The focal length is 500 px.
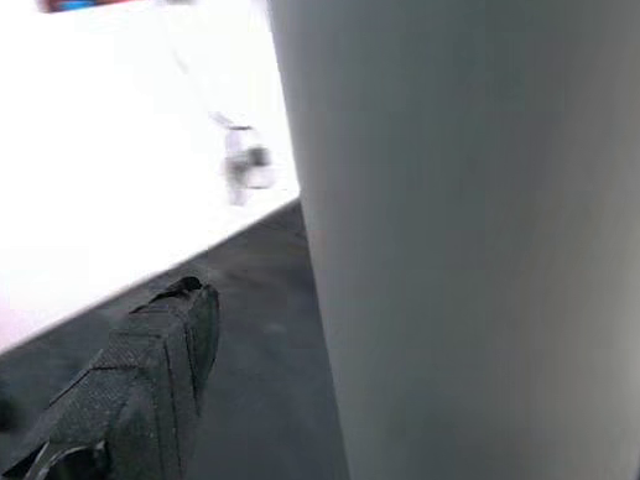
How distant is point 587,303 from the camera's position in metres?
0.045

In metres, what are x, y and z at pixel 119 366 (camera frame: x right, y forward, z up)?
(-0.028, 0.069, -0.018)

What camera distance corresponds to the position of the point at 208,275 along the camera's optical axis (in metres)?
0.359

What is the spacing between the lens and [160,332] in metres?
0.076

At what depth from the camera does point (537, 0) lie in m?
0.034

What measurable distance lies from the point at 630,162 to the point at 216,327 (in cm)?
7.4

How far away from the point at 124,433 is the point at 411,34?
0.056 metres

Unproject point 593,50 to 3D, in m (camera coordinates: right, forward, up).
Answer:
(0.019, 0.035, 0.013)

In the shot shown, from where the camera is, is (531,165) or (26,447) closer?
(531,165)

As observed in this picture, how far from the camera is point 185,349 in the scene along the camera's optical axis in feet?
0.262

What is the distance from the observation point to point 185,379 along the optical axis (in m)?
0.079

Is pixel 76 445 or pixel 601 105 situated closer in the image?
pixel 601 105

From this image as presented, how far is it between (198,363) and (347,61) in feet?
0.201

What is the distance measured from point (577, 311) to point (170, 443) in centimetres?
5.8

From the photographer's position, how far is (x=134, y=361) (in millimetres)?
69

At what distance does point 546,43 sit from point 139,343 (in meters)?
0.064

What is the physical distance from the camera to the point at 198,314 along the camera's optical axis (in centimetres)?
8.7

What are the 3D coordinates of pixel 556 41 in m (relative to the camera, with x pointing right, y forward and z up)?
(0.017, 0.035, 0.014)

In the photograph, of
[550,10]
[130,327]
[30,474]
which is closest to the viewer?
[550,10]

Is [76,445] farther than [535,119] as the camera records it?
Yes

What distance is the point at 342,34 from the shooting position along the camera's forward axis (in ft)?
0.133

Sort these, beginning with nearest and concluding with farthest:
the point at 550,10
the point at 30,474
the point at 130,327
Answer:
the point at 550,10, the point at 30,474, the point at 130,327
